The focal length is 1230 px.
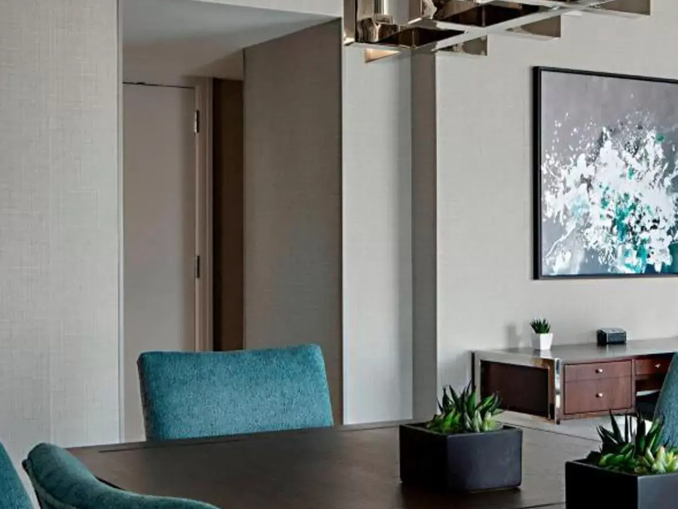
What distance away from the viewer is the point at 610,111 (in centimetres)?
530

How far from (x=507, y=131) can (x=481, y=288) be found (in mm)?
661

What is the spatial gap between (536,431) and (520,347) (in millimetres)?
2156

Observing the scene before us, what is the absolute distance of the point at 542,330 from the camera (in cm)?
493

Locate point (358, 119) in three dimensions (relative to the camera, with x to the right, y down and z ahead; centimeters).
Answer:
(8, -53, 497)

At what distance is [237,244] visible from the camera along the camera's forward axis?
21.9 feet

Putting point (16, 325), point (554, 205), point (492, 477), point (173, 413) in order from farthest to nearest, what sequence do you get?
1. point (554, 205)
2. point (16, 325)
3. point (173, 413)
4. point (492, 477)

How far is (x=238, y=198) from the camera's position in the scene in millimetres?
6709

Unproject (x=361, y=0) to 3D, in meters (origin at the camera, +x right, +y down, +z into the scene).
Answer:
(0.05, -0.55, 2.76)

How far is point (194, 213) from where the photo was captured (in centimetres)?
670

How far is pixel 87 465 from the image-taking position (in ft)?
8.33

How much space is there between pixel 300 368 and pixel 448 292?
176cm

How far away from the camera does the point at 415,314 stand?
5.04 metres

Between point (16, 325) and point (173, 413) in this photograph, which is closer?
point (173, 413)

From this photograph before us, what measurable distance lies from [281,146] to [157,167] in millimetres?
1269

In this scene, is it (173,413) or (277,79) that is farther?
(277,79)

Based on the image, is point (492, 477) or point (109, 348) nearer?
point (492, 477)

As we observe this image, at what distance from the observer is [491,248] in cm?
503

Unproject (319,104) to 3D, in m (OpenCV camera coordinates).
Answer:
(-0.07, -0.61, 5.19)

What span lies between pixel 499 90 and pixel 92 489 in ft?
13.0

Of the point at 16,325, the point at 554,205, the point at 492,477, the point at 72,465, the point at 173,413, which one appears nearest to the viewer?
the point at 72,465

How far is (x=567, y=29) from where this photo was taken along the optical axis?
5.27 metres

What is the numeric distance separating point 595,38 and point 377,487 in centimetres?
354
